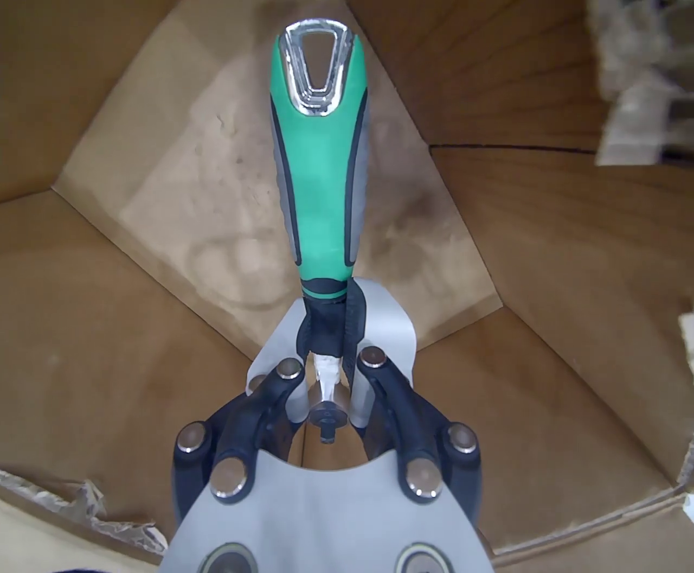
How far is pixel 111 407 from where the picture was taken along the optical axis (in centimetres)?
14.0

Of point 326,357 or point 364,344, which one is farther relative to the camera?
point 326,357

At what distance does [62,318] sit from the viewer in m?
0.143

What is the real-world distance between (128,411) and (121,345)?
0.041 meters

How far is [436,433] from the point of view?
73mm

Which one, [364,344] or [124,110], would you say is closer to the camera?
[364,344]

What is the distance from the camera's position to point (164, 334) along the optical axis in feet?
0.618

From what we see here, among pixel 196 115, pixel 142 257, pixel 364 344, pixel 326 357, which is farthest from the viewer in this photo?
pixel 142 257

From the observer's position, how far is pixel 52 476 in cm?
10.6

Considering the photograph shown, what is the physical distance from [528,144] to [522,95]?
0.017 metres

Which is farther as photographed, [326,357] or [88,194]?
[88,194]

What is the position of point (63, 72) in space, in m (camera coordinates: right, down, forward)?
(-0.128, -0.105, 0.109)

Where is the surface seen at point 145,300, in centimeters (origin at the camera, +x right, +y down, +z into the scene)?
(-13.8, 0.8, 19.1)

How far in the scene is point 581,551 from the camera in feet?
0.335

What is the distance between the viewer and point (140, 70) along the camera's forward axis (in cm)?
14.2

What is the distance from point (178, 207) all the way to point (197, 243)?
0.029 metres

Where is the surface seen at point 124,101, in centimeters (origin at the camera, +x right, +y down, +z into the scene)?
(-12.8, -11.6, 15.0)

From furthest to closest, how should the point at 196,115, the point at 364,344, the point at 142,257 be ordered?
the point at 142,257
the point at 196,115
the point at 364,344

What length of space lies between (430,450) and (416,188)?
6.25 inches

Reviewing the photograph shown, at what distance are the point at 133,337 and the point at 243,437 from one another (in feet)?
0.497

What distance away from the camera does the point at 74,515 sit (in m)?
0.105

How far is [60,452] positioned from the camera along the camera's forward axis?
0.370 feet

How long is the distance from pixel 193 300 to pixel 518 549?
0.261 m
